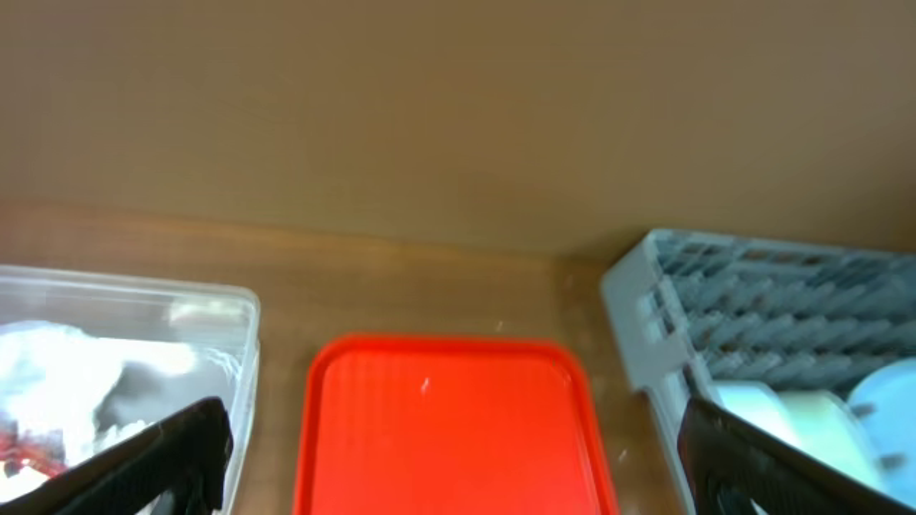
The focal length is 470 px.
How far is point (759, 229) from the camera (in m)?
0.602
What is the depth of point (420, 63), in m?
0.384
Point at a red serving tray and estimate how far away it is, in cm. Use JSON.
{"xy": [450, 424], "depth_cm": 46.7}
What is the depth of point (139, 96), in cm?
39.3
